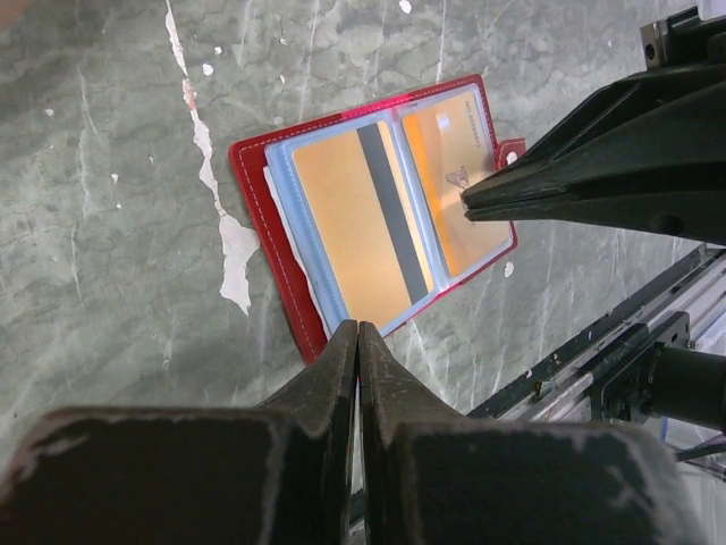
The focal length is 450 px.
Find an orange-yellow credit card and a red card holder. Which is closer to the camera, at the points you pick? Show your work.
Orange-yellow credit card: pixel (348, 170), depth ~ 18.8 cm
Red card holder: pixel (247, 159), depth ~ 16.3 cm
Depths: 16.3 < 18.8
Closer: red card holder
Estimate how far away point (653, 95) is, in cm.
16.1
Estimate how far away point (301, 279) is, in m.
0.18
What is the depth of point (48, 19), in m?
0.13
